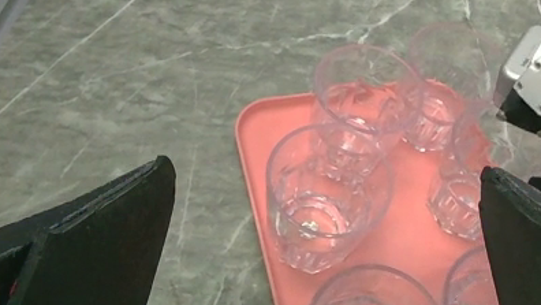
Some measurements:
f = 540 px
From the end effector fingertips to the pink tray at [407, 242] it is 30.1 cm.
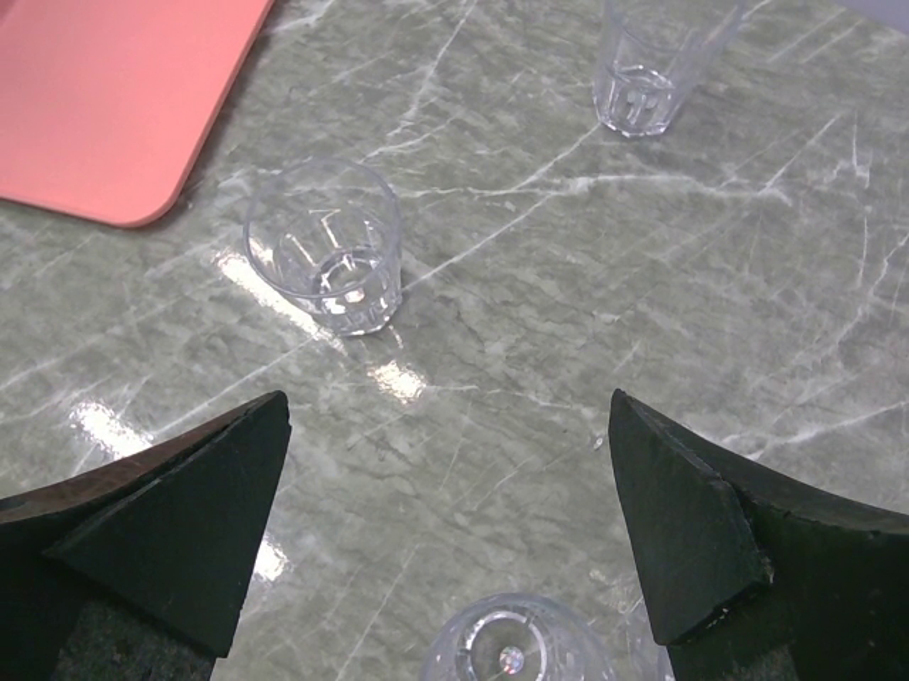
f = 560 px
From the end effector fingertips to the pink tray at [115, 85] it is 44.8 cm.
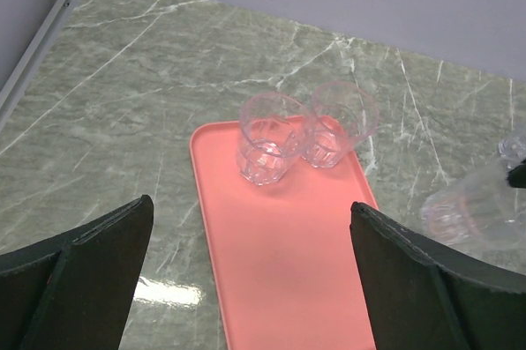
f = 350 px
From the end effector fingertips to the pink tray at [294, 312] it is 26.5 cm.
